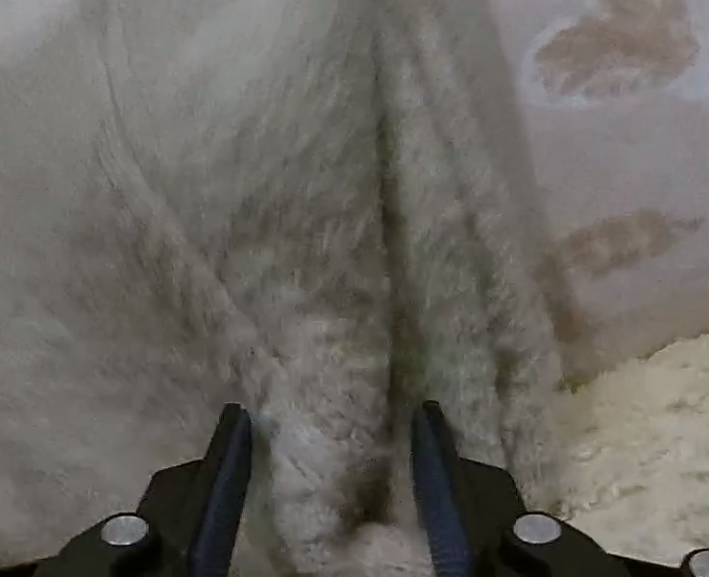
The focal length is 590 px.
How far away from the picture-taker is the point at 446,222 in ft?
0.451

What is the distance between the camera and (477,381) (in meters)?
0.131

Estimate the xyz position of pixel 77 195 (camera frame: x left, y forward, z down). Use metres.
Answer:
(0.072, 0.141, -0.024)

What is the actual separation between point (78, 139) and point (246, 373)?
0.265ft

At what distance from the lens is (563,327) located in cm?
16.4

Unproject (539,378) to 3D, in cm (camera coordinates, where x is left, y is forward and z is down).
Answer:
(-4.5, 14.0, 2.2)

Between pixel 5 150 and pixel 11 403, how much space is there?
0.074m

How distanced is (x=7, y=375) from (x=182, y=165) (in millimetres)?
71

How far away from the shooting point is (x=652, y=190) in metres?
0.172

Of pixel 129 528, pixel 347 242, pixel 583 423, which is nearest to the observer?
pixel 129 528

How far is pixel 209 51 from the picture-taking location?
0.482 ft

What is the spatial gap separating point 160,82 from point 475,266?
3.75 inches

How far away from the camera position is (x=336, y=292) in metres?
0.127

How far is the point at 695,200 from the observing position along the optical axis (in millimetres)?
167

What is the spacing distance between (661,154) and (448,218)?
93 mm

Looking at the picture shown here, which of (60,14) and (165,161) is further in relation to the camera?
(60,14)

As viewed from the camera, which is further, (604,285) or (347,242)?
(604,285)

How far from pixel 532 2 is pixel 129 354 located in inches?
7.78

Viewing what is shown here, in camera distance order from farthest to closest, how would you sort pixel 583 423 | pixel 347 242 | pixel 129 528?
pixel 583 423 → pixel 347 242 → pixel 129 528

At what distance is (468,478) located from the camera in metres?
0.095

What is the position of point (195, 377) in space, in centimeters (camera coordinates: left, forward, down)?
(3.6, 13.1, 2.0)

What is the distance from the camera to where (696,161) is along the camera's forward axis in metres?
0.172

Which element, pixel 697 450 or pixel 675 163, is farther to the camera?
pixel 675 163
